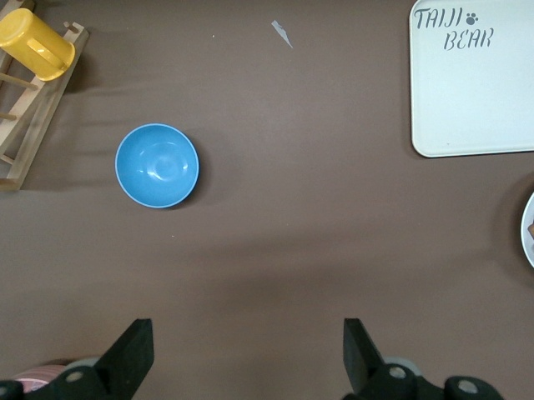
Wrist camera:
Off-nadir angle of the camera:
5°
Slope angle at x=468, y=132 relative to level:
1°
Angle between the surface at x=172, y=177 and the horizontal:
7°
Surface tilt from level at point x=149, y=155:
23°
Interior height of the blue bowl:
36 millimeters
